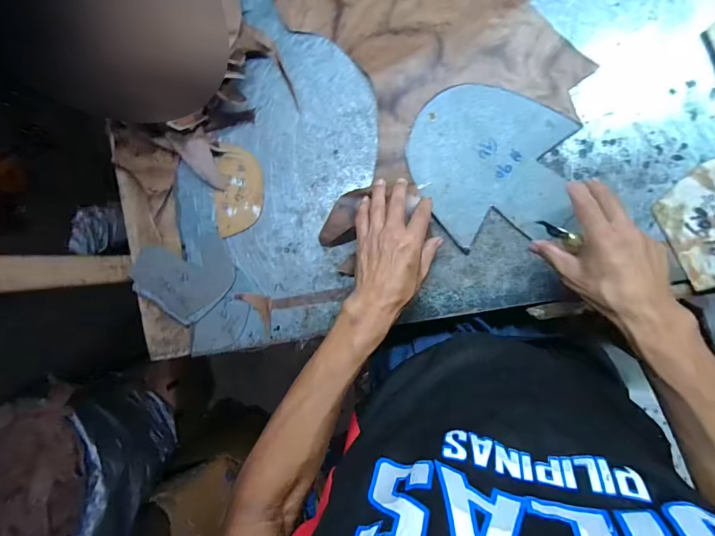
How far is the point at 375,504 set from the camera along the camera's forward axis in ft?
0.82

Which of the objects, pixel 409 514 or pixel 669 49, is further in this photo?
pixel 669 49

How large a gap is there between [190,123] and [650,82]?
0.59m

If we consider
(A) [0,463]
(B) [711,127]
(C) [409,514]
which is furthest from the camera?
(A) [0,463]

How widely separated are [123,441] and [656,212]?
4.158 ft

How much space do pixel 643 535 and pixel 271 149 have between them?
52.3 centimetres

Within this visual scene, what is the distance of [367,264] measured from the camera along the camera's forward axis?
38.9 cm

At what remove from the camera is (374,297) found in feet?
1.23

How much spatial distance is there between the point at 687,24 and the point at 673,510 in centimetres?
53.9

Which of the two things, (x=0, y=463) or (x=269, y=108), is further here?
(x=0, y=463)

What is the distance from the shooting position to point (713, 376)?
30.1cm

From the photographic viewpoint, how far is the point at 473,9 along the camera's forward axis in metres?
0.47

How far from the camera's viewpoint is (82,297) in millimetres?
997

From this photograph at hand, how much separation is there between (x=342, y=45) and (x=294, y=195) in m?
0.22

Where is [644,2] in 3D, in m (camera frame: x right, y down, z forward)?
(0.357, -0.330, 0.449)

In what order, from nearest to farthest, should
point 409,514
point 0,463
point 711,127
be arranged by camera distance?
1. point 409,514
2. point 711,127
3. point 0,463

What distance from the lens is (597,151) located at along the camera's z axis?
45.4 cm

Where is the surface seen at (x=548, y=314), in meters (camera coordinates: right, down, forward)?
(0.244, 0.060, 0.460)

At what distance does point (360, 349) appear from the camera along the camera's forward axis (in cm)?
36.1

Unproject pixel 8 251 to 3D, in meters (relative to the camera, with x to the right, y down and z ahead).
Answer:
(-0.978, -0.046, 1.012)

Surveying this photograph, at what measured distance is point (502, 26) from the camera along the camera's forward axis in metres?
0.46

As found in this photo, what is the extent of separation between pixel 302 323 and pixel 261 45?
384 millimetres

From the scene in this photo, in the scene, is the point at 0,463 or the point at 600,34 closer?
the point at 600,34
